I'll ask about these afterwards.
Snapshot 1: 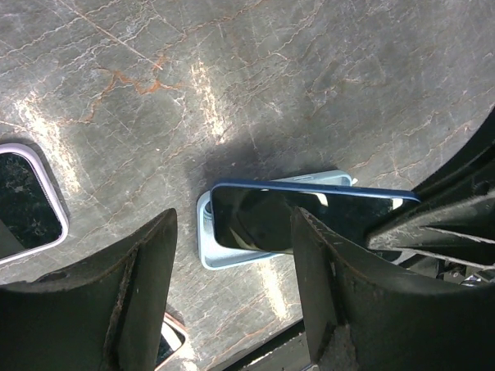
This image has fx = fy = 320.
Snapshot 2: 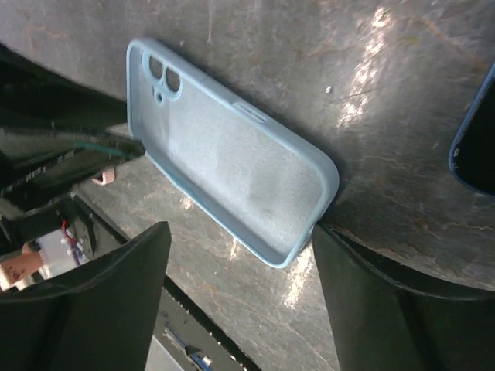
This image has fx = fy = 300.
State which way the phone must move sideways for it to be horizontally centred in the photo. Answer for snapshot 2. left
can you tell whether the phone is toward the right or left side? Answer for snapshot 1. left
